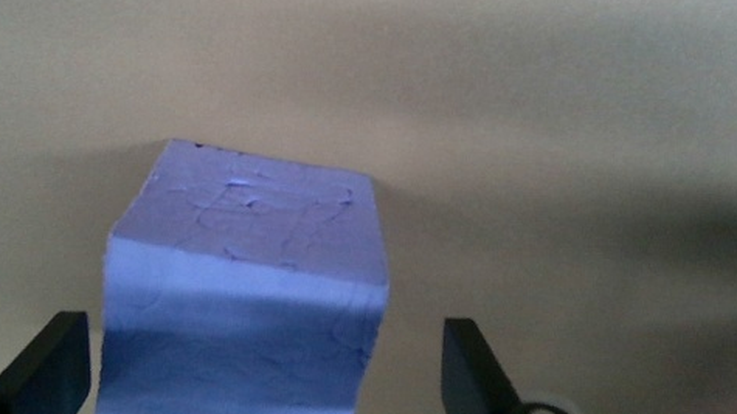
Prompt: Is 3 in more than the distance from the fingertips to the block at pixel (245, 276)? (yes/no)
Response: Yes.

